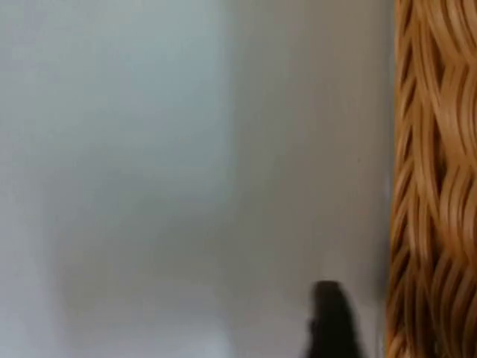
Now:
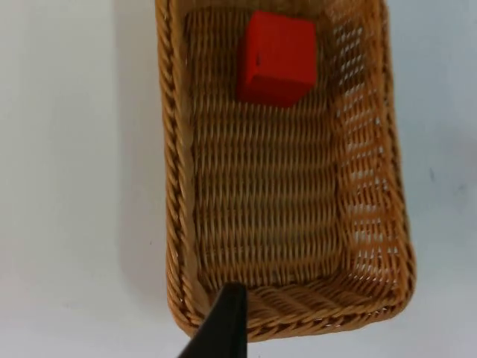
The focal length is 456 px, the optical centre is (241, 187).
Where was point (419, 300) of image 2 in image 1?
out of view
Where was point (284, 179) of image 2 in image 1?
out of view
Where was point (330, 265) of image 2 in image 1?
out of view
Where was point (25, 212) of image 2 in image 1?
out of view
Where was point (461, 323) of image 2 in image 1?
out of view
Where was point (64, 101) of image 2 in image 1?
[26, 164]
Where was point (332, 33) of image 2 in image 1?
out of view
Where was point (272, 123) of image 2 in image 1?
out of view
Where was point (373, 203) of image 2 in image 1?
out of view
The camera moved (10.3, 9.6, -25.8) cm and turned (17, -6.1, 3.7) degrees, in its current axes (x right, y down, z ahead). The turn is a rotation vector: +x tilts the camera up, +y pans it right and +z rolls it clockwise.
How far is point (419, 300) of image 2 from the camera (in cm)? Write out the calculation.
In image 1: out of view, so can't triangulate
Depth: about 41.6 cm
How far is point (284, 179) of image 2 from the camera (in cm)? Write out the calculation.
In image 1: out of view, so can't triangulate
Depth: about 38.7 cm
